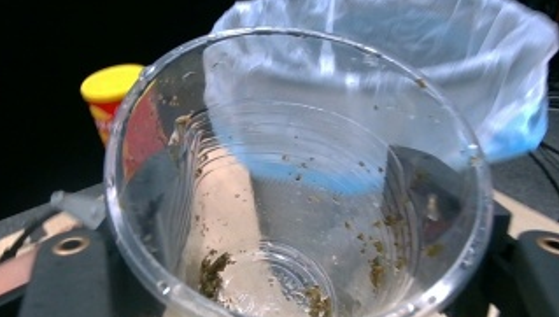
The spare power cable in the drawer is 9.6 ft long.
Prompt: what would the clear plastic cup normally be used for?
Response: It's normally used for holding drinks.

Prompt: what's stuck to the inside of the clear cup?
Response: small greenish-brown flecks

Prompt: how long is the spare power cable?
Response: 9.6 ft

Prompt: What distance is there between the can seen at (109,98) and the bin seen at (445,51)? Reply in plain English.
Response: Straight line: 33.1 centimeters.

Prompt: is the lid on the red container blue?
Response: No, the lid is yellow.

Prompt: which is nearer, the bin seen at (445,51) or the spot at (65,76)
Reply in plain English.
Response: I'd say the bin seen at (445,51).

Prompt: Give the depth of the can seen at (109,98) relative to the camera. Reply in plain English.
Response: Its depth is about 37.3 centimeters.

